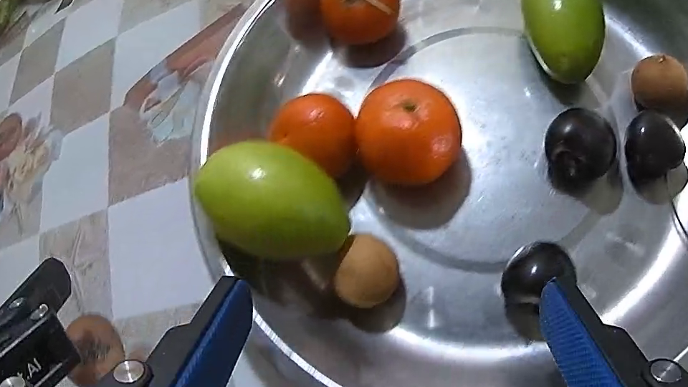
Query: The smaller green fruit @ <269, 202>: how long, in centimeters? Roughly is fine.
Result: 5
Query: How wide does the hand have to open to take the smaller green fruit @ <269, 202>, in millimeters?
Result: 38
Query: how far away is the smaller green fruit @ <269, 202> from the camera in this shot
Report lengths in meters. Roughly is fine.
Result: 0.13
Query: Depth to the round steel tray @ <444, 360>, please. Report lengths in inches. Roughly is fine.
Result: 6
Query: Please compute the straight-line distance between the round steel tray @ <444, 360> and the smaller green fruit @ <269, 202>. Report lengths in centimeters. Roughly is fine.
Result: 8
